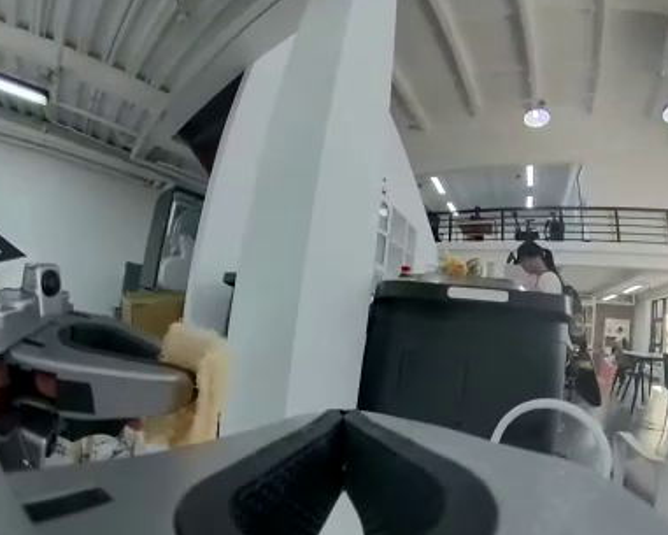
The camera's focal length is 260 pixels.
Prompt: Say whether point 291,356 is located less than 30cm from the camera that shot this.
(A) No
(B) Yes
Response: (A) No

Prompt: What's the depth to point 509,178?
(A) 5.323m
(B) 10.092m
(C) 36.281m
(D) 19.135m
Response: (A) 5.323m

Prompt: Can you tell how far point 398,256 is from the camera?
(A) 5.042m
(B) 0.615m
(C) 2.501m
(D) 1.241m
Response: (C) 2.501m

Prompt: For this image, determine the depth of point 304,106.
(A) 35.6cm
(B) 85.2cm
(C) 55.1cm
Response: (C) 55.1cm

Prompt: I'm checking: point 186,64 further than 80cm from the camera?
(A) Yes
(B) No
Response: (A) Yes

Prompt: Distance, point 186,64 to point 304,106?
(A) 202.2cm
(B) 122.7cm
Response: (A) 202.2cm

